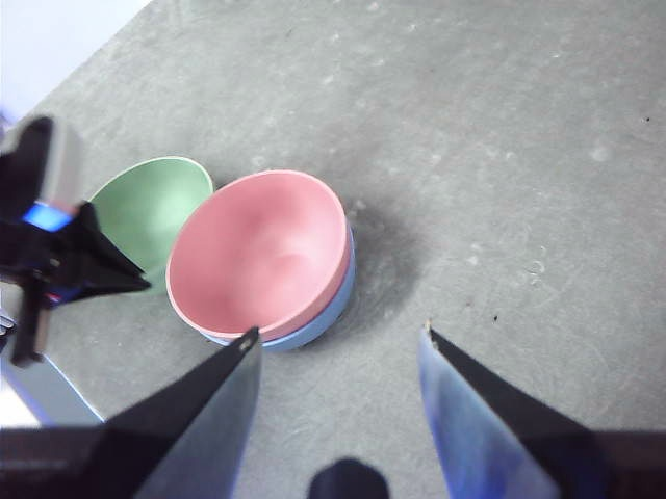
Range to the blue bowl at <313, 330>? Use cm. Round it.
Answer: about 36 cm
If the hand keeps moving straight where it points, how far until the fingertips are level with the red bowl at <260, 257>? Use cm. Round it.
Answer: about 29 cm
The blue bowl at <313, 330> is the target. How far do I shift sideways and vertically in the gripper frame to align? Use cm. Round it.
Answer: left: 2 cm / down: 12 cm
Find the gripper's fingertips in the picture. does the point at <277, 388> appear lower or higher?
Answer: lower
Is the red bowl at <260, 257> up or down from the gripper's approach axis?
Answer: down
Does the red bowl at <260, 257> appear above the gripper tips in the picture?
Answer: yes
